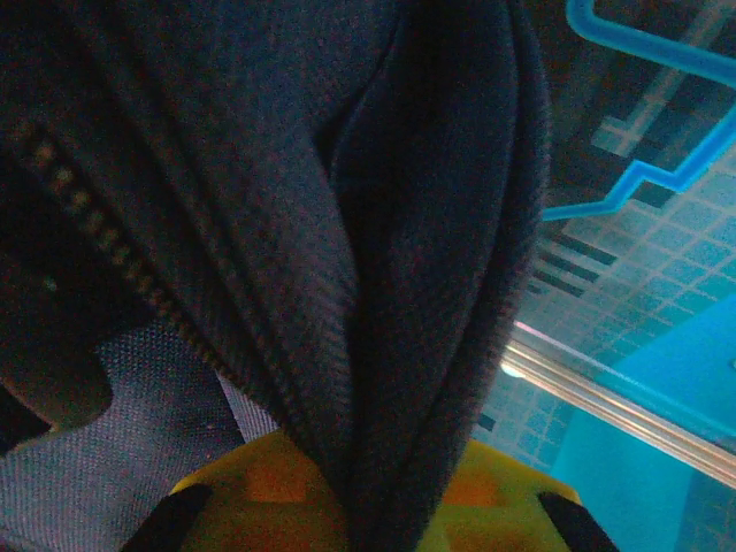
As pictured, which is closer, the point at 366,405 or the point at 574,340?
the point at 366,405

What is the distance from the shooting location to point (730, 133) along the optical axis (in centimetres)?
33.2

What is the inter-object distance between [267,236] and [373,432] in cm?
3.0

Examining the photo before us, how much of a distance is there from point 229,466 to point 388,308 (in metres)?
0.034

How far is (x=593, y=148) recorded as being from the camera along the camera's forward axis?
401 millimetres

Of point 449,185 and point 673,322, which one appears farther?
point 673,322

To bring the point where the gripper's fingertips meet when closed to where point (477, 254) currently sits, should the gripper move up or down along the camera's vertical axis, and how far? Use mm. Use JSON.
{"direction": "up", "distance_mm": 37}

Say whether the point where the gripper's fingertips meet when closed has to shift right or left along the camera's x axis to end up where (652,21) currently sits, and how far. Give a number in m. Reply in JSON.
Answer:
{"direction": "right", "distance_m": 0.192}

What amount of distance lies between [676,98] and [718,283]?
0.223m

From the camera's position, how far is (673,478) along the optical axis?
0.704 meters

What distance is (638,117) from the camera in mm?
358

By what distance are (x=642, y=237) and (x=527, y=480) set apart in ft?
1.550

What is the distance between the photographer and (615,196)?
1.410 feet

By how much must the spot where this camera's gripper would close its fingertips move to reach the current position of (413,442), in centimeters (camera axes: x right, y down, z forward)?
(0.5, -1.3, -3.5)

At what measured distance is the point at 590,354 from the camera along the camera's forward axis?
2.256 feet

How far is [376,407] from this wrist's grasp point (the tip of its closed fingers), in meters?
0.035

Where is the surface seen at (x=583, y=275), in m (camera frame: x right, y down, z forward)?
(0.265, 0.000, 0.548)

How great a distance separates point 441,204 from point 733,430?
81.3 cm

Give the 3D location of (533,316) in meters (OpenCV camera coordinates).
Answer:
(0.254, 0.064, 0.688)

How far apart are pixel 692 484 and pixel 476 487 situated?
86.2 cm

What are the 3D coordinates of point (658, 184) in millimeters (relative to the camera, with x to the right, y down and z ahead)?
(260, -81, 396)

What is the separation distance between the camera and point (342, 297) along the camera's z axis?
6.4cm

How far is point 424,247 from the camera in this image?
0.067 meters

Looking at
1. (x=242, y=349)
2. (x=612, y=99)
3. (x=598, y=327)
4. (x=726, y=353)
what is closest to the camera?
(x=242, y=349)

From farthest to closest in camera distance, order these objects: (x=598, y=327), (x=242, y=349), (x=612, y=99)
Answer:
(x=598, y=327)
(x=612, y=99)
(x=242, y=349)

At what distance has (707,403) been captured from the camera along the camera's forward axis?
24.53 inches

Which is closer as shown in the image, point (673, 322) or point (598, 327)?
point (673, 322)
